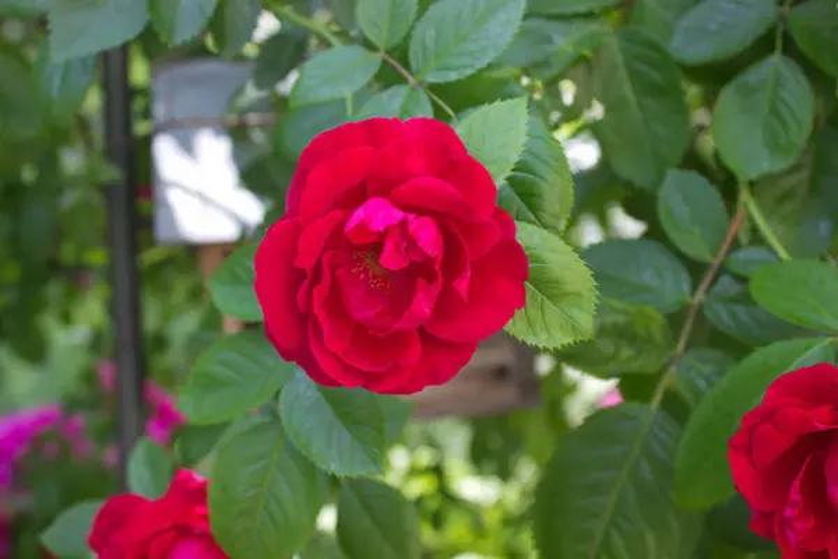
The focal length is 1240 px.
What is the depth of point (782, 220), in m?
0.50
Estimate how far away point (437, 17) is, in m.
0.43
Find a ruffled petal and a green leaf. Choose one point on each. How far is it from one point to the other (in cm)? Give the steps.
Ruffled petal: at (281, 287), depth ≈ 36.4 cm
Green leaf: at (728, 414), depth ≈ 41.2 cm
Gap across the image ≈ 14.9 cm
Depth gap = 41.2 - 36.4 = 4.8 cm
Distance = √(gap across the image² + depth gap²) = √(14.9² + 4.8²) = 15.7 cm
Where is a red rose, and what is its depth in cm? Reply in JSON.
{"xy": [387, 259], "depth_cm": 35.2}
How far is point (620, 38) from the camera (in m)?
0.48
